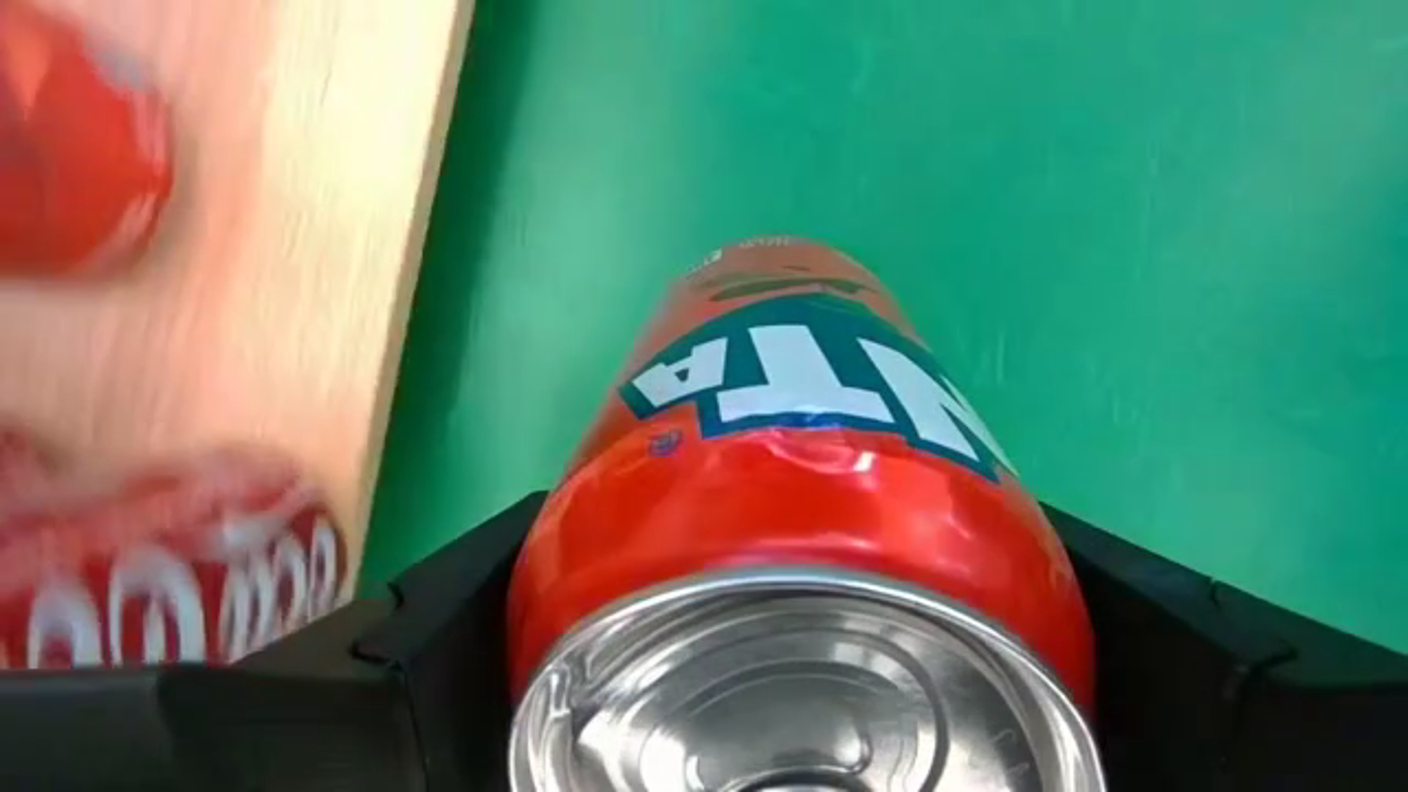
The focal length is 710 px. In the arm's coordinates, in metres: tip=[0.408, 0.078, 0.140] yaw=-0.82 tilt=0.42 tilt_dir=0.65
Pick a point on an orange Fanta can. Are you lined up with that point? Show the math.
Orange Fanta can: pixel (804, 460)
Where the gripper would land: (777, 526)
Offset right in the picture ≈ -0.004 m
Offset up in the picture ≈ 0.010 m
Picture right, in the arm's axes = (cos(yaw), sin(yaw)) = (cos(-0.82), sin(-0.82)) = (0.682, -0.731)
Picture up, in the arm's axes = (-sin(yaw), cos(yaw)) = (0.731, 0.682)
Move = offset right * picture right + offset up * picture up = -0.004 * (0.682, -0.731) + 0.010 * (0.731, 0.682) = (0.005, 0.010) m
Goal = tip + move = (0.408, 0.078) + (0.005, 0.010) = (0.413, 0.088) m
Length of the move = sqrt(0.005^2 + 0.010^2) = 0.011 m
Lined up (within 0.02 m)? 0.011 < 0.02, so yes
